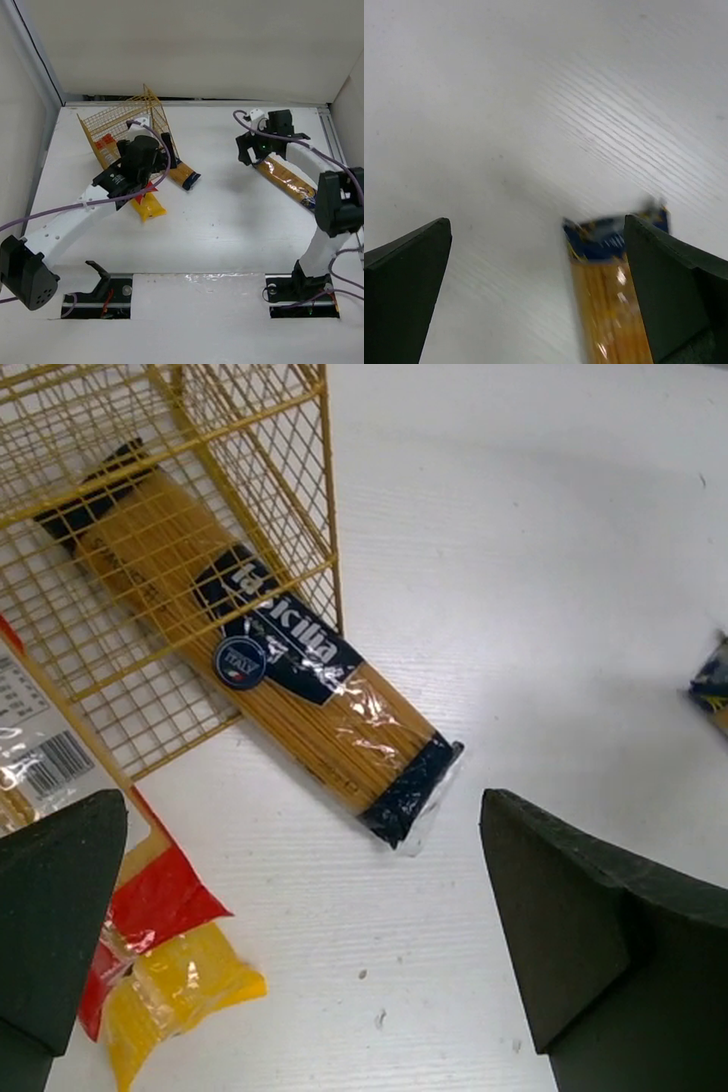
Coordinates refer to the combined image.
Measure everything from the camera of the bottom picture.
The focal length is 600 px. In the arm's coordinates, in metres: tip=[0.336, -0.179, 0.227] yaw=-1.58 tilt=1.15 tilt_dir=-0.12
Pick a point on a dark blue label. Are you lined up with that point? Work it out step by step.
Dark blue label: pixel (290, 660)
Where the gripper would land if it went straight down: (232, 850)
Error right in the image ≈ 0.026 m
Error up in the image ≈ 0.104 m
Image right, in the arm's axes = (cos(yaw), sin(yaw)) = (cos(-1.58), sin(-1.58)) = (-0.009, -1.000)
Image up, in the arm's axes = (-sin(yaw), cos(yaw)) = (1.000, -0.009)
Move = error right × image right + error up × image up = 0.026 × (-0.009, -1.000) + 0.104 × (1.000, -0.009) = (0.104, -0.027) m
Goal = tip + move = (0.336, -0.179) + (0.104, -0.027) = (0.440, -0.206) m
Length of the move = √(0.104² + (-0.027)²) = 0.107 m
Lined up (within 0.02 m)? 0.107 ≥ 0.02, so no
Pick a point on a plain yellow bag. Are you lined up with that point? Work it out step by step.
Plain yellow bag: pixel (176, 994)
Where the gripper would land if it went straight down: (232, 850)
Error right in the image ≈ -0.028 m
Error up in the image ≈ -0.072 m
Image right, in the arm's axes = (cos(yaw), sin(yaw)) = (cos(-1.58), sin(-1.58)) = (-0.009, -1.000)
Image up, in the arm's axes = (-sin(yaw), cos(yaw)) = (1.000, -0.009)
Move = error right × image right + error up × image up = -0.028 × (-0.009, -1.000) + (-0.072) × (1.000, -0.009) = (-0.072, 0.029) m
Goal = tip + move = (0.336, -0.179) + (-0.072, 0.029) = (0.264, -0.150) m
Length of the move = √((-0.072)² + 0.029²) = 0.078 m
Lined up (within 0.02 m)? 0.078 ≥ 0.02, so no
